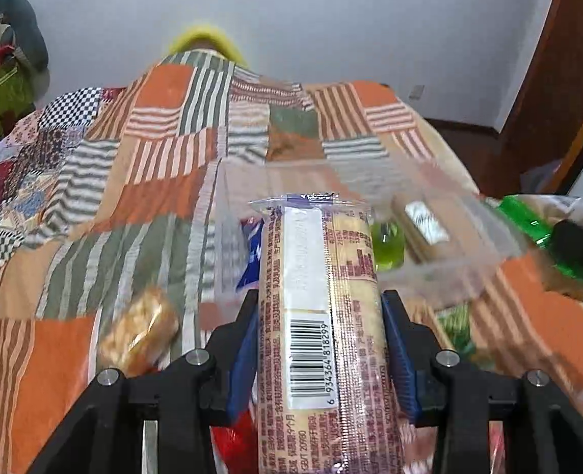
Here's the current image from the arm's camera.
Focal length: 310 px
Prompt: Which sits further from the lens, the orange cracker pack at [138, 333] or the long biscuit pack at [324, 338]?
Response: the orange cracker pack

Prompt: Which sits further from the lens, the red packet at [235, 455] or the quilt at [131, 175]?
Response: the quilt

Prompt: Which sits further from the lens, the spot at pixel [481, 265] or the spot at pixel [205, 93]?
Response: the spot at pixel [205, 93]

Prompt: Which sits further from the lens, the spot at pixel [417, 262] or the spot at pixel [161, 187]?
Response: the spot at pixel [161, 187]

